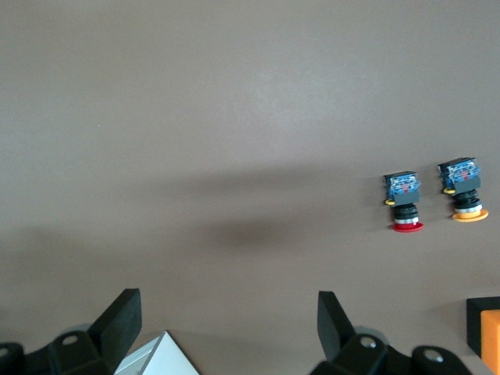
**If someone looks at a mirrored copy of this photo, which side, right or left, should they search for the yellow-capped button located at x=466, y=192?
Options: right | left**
left

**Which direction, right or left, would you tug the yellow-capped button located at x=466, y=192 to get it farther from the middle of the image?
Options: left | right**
right

